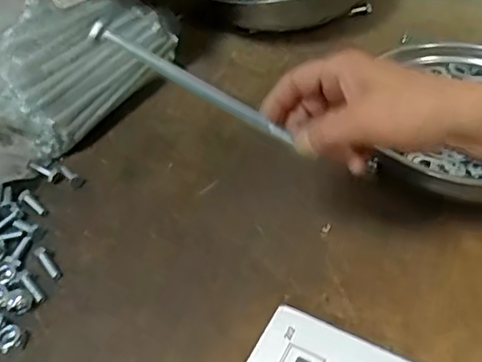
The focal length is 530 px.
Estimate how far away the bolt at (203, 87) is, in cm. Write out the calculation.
Edges: (92, 28), (290, 137)
Real span ≈ 15.0 cm
Span in pixels = √((290 - 92)² + (137 - 28)²) = 226 px
Depth = focal length × real span / span in pixels = 530 × 15.0 / 226 = 35.2 cm
